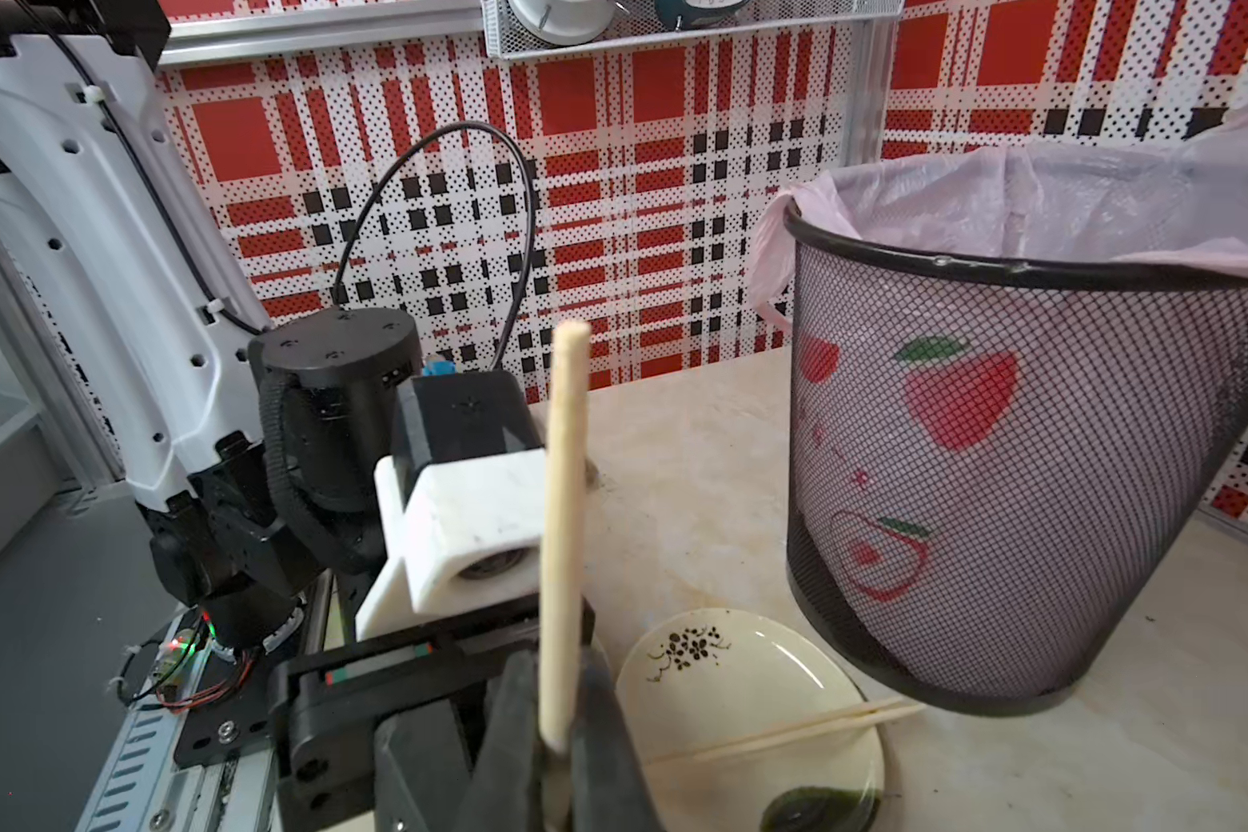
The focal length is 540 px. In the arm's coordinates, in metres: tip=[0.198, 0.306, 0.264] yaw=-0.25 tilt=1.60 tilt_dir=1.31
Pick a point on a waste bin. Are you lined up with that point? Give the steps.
Waste bin: at (1022, 462)
Spot straight below the gripper: below the image
Gap right in the image ≈ 0.219 m
Gap up in the image ≈ 0.154 m
Image right, in the arm's axes = (cos(yaw), sin(yaw)) = (cos(-0.25), sin(-0.25)) = (0.969, -0.247)
Image up, in the arm's axes = (-sin(yaw), cos(yaw)) = (0.247, 0.969)
Move = gap right × image right + gap up × image up = 0.219 × (0.969, -0.247) + 0.154 × (0.247, 0.969) = (0.250, 0.095) m
Goal = tip + move = (0.198, 0.306) + (0.250, 0.095) = (0.448, 0.401) m
Length of the move = √(0.250² + 0.095²) = 0.267 m
Lined up (within 0.02 m)? 0.267 ≥ 0.02, so no
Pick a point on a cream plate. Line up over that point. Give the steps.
Cream plate: at (733, 670)
Spot straight below the gripper: below the image
Gap right in the image ≈ 0.109 m
Gap up in the image ≈ 0.198 m
Image right, in the arm's axes = (cos(yaw), sin(yaw)) = (cos(-0.25), sin(-0.25)) = (0.969, -0.247)
Image up, in the arm's axes = (-sin(yaw), cos(yaw)) = (0.247, 0.969)
Move = gap right × image right + gap up × image up = 0.109 × (0.969, -0.247) + 0.198 × (0.247, 0.969) = (0.155, 0.165) m
Goal = tip + move = (0.198, 0.306) + (0.155, 0.165) = (0.353, 0.471) m
Length of the move = √(0.155² + 0.165²) = 0.226 m
Lined up to begin with (within 0.02 m)? 0.226 ≥ 0.02, so no
